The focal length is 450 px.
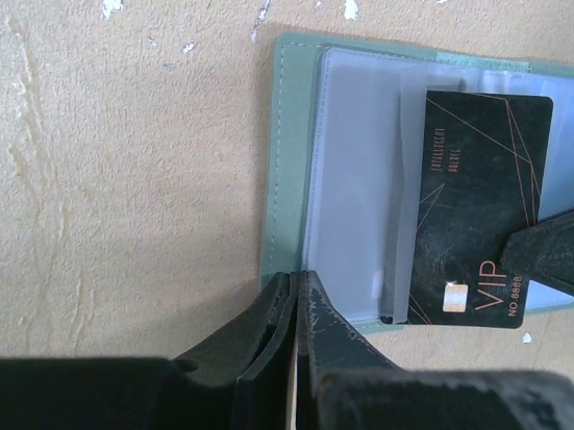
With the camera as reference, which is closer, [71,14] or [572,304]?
[71,14]

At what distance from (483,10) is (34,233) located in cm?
16.5

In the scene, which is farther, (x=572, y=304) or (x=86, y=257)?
(x=572, y=304)

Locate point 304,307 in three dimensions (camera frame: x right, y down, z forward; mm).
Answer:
(4, 22, 106)

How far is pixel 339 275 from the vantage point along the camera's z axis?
156 mm

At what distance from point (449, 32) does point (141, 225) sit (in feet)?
0.404

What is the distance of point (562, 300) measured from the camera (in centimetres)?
20.1

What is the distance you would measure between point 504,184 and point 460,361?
84 millimetres

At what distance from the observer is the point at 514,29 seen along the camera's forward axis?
0.161 m

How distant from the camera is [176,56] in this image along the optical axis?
0.130 metres

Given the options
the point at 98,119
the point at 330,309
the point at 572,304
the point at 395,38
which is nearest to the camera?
the point at 330,309

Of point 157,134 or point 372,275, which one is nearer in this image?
point 157,134

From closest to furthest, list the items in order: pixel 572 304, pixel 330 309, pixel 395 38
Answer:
pixel 330 309
pixel 395 38
pixel 572 304

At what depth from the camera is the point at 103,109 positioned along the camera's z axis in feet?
0.420

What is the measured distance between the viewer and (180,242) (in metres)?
0.143

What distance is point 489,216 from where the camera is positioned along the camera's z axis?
6.02 inches

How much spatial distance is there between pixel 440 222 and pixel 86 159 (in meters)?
0.114

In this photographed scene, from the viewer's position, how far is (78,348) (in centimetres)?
14.1

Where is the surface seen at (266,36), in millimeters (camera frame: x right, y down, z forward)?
(-6, -54, 136)

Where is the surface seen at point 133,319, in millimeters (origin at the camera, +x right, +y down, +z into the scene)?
(-47, 32, 144)

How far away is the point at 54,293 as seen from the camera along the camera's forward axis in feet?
0.444

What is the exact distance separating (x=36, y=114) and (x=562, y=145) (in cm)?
18.2

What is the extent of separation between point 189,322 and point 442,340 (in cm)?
10.5
